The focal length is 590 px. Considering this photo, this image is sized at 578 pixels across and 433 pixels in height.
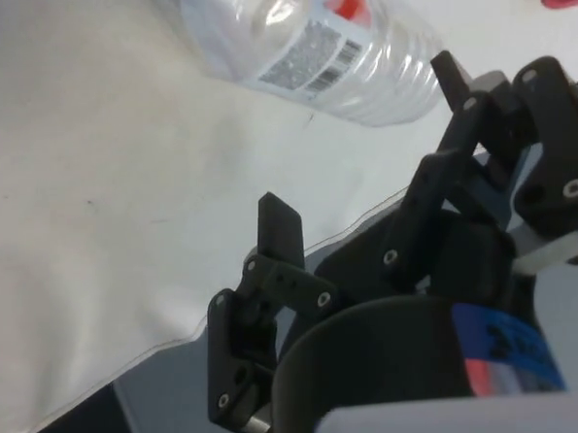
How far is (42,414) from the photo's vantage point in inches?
26.83

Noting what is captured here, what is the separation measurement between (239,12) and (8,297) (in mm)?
301

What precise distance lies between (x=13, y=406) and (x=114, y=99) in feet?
1.46

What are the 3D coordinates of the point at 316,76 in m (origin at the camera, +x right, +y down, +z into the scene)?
(0.012, -0.060, 0.256)

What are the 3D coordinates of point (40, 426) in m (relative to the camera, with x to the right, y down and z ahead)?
(-0.303, 0.257, 0.720)

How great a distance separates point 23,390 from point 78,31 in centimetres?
45.0

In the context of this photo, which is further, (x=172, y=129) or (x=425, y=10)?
(x=425, y=10)

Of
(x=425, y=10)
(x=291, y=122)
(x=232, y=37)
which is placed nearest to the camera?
(x=232, y=37)

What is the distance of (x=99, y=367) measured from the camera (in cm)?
64.1

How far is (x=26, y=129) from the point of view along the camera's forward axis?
0.29 m

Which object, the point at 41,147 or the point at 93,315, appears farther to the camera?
the point at 93,315

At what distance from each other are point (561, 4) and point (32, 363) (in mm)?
525

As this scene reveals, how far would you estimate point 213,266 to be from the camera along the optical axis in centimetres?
56.3

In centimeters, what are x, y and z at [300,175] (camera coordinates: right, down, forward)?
(1.0, -3.4, 49.0)

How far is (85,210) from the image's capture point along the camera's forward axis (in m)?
0.37

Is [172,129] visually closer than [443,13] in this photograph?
Yes

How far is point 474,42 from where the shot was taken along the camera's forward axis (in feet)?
1.49

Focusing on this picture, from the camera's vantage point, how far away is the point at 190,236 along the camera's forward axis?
482mm

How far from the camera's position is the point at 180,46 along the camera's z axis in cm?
29.5

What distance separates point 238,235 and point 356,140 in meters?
0.14

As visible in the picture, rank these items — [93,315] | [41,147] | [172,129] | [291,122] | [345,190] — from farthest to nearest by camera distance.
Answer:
[345,190] → [93,315] → [291,122] → [172,129] → [41,147]

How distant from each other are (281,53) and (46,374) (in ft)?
1.55

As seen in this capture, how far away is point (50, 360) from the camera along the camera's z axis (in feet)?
1.81
